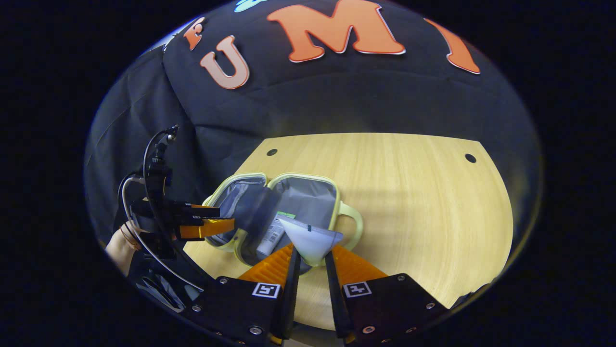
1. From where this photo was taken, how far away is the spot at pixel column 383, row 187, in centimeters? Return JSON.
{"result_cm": 41.7}
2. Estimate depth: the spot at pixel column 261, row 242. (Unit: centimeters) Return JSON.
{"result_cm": 34.9}
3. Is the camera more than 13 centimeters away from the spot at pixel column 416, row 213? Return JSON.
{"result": true}
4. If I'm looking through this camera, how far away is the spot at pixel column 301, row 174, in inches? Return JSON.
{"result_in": 17.6}
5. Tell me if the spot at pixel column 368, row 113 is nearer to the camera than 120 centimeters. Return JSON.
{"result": true}
